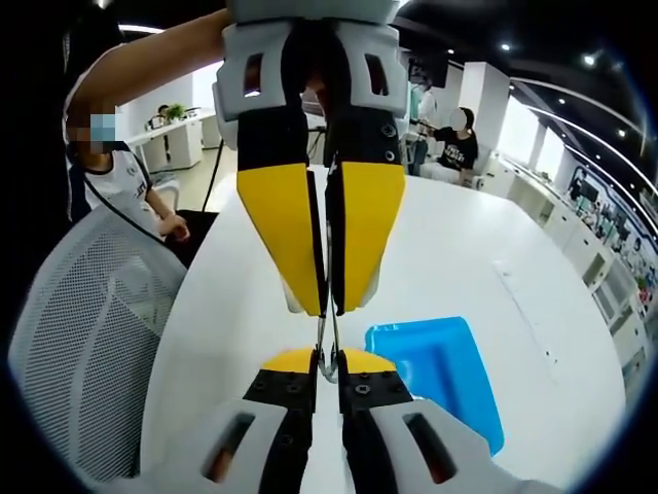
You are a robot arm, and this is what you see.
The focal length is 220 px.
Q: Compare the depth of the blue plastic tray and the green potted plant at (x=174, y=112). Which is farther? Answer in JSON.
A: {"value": "green potted plant"}
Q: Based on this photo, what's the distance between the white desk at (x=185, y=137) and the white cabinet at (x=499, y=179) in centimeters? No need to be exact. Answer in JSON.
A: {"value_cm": 442}
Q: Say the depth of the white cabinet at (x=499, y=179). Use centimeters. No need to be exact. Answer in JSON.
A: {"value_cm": 226}
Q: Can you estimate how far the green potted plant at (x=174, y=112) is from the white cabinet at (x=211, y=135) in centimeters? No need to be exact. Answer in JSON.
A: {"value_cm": 89}
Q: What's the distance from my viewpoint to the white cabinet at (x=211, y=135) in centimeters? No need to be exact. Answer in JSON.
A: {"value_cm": 297}
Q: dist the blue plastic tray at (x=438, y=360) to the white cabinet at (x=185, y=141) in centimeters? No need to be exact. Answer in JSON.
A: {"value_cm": 342}
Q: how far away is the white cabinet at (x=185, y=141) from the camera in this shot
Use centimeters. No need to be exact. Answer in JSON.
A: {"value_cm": 226}
